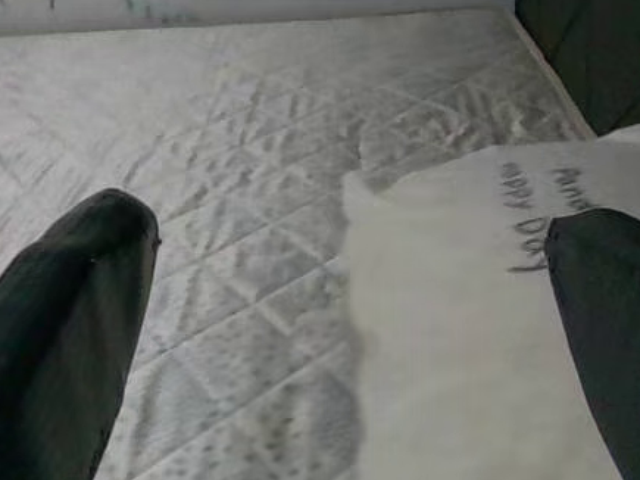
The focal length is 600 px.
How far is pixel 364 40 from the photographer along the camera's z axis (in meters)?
1.159

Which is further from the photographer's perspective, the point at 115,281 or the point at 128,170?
the point at 128,170

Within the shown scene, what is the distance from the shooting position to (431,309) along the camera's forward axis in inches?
16.84

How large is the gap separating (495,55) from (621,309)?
1.062 meters

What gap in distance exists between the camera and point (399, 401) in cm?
39.1

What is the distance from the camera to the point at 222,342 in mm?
589

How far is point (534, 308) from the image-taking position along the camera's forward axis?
38.2 centimetres

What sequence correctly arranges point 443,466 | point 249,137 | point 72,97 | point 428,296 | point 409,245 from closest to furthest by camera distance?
point 443,466 → point 428,296 → point 409,245 → point 249,137 → point 72,97

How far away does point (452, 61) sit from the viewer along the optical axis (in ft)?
3.444

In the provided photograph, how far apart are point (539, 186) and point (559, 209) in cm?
4.1

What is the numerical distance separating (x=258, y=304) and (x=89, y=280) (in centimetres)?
55.7

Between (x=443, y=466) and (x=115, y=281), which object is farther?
(x=443, y=466)

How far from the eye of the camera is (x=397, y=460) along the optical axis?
14.49 inches

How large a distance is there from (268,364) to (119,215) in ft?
1.613

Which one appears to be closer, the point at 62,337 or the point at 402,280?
the point at 62,337

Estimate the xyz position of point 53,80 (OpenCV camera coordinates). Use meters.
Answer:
(-0.518, -0.310, 1.131)

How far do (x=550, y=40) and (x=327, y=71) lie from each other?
1.247 ft

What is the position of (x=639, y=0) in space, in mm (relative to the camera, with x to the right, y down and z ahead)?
(364, -273, 678)

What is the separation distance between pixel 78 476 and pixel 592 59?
35.35 inches

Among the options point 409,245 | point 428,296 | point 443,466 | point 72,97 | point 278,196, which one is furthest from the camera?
point 72,97

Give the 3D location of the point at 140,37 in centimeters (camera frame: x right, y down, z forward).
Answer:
(-39.5, -44.5, 128.0)

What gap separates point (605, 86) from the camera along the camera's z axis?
78.5 cm

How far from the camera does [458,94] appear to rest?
3.124 feet
